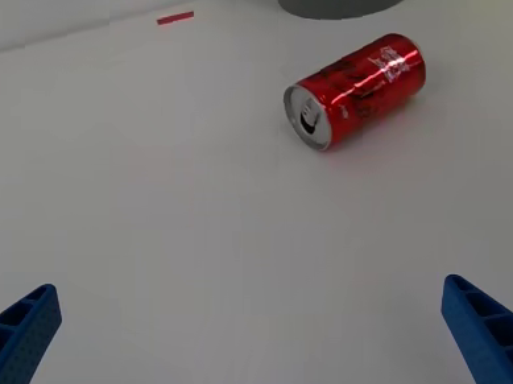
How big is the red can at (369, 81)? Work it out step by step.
True span ≈ 10.9 cm
Opposite edges: (294, 126), (419, 52)
Apparent span = sqrt((419 - 294)^2 + (126 - 52)^2) = 145 px
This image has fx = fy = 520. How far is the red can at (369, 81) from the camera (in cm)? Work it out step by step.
Distance from the camera = focal length * true span / apparent span = 520 * 10.9 / 145 = 39.1 cm
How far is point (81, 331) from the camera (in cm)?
29.7
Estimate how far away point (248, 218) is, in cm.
34.6
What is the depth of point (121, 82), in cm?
52.9
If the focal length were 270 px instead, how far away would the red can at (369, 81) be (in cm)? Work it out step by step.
Distance from the camera = focal length * true span / apparent span = 270 * 10.9 / 145 = 20.3 cm
